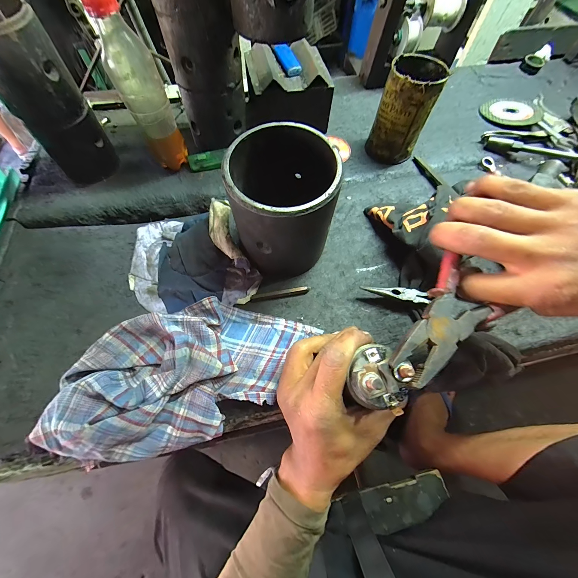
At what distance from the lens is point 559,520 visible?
10.43 inches

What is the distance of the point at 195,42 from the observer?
0.290m

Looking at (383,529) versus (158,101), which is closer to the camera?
(158,101)

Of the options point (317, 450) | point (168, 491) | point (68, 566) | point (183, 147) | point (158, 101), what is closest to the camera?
point (317, 450)

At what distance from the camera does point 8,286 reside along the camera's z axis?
0.308 meters

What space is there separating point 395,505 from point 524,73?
942mm

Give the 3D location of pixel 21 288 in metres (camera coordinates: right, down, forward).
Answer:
(-0.322, -0.001, 0.310)

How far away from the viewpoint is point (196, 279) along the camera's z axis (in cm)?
31.8

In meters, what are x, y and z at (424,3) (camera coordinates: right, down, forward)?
(0.222, -0.468, 0.424)

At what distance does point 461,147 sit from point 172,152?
1.550 feet

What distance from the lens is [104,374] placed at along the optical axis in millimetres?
254

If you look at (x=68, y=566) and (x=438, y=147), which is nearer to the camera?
(x=438, y=147)

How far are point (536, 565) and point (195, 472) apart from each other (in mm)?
455

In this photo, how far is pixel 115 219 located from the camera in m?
0.382

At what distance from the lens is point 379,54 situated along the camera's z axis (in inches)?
18.37

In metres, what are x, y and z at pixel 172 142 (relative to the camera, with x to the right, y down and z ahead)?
(-0.171, -0.214, 0.377)

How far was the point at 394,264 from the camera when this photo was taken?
1.121 ft

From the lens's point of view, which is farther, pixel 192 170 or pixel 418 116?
pixel 192 170

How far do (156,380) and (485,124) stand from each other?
65.9 centimetres

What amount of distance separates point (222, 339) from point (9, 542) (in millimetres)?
1280

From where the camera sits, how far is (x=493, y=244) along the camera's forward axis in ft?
0.584

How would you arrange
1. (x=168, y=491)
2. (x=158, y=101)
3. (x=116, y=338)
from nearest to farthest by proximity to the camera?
(x=116, y=338)
(x=158, y=101)
(x=168, y=491)

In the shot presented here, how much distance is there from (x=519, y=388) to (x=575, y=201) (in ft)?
4.271
